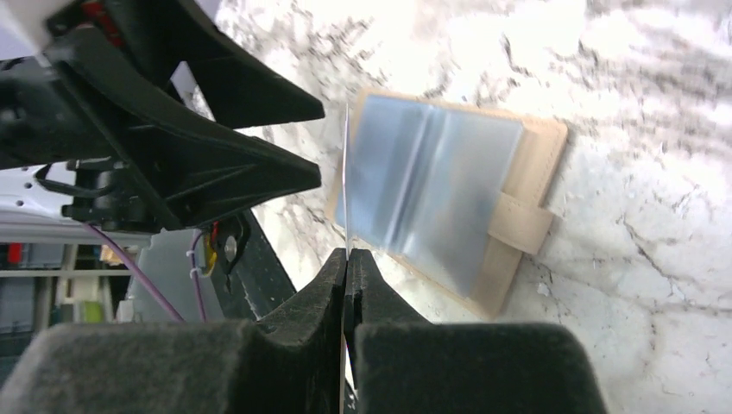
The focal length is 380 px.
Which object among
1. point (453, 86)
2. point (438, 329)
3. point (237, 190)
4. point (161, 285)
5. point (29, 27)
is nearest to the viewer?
point (438, 329)

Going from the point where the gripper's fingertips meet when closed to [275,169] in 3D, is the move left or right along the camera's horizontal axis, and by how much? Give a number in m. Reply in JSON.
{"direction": "left", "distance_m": 0.041}

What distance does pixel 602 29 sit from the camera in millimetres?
167

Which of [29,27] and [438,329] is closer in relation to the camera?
[438,329]

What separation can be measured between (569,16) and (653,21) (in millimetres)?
36

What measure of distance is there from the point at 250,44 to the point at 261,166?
1.128 ft

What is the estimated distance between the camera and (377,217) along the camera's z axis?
0.825 feet

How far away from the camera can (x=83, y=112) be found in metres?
0.171

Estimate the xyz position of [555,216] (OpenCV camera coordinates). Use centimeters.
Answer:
(8.8, 0.3, 17.5)

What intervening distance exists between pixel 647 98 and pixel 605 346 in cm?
10.4

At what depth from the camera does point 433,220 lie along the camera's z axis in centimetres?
21.7

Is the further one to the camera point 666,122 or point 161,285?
point 161,285

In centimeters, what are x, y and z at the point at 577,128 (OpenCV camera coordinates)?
(9.6, -3.7, 17.1)

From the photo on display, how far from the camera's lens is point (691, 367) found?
0.134m

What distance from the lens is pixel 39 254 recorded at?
6.834 ft

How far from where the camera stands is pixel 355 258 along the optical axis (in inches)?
5.05

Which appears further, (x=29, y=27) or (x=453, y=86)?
(x=453, y=86)

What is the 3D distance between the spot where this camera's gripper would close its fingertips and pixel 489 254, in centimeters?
7.8

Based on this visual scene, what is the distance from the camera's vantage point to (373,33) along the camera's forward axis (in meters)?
0.288

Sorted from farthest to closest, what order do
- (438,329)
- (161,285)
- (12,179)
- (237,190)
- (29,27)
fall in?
(161,285) → (12,179) → (237,190) → (29,27) → (438,329)

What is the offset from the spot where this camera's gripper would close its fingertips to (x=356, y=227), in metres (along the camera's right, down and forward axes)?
(-0.002, -0.006, 0.120)

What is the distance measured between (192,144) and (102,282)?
261.7 cm

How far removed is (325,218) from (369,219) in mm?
66

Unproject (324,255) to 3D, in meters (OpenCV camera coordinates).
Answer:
(-0.037, 0.038, 0.309)

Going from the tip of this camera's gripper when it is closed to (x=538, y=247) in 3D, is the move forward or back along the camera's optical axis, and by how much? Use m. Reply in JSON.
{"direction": "forward", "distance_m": 0.021}

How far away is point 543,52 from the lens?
186 mm

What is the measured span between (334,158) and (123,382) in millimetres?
286
